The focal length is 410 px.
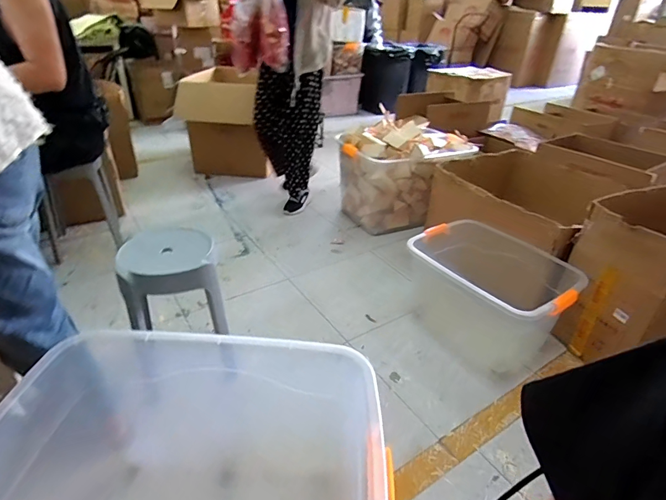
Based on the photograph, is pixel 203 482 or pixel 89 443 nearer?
pixel 89 443

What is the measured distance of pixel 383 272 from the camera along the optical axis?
1760 mm

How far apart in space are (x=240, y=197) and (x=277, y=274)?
782 mm

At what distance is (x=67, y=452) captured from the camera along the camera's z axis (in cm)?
90.8

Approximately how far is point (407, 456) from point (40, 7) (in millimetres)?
1776

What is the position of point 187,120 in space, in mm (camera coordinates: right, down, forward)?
(-864, -766, 2408)

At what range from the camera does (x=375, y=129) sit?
2033 millimetres

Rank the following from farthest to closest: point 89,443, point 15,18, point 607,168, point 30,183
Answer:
point 607,168 > point 15,18 > point 89,443 > point 30,183

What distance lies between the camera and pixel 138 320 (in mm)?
1055

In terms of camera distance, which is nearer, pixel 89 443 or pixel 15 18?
pixel 89 443

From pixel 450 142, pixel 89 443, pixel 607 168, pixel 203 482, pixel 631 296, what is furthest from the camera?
pixel 450 142

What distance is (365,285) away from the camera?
1702 millimetres

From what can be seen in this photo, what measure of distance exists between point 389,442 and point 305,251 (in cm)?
98.7

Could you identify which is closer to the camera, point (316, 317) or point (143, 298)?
point (143, 298)

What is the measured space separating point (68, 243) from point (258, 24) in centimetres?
128.5

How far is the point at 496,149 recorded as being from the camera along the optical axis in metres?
2.190

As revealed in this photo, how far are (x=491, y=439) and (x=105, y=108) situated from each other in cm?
188.8

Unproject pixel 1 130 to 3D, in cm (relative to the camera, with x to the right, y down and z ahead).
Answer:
(-55.9, -20.2, 68.5)

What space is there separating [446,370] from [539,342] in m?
0.422

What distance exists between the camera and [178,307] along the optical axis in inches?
61.09

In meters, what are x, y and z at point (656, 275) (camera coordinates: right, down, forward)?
(0.883, 0.069, 1.106)

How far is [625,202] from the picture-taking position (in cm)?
139.9

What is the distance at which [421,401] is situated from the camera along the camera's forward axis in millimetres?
1238
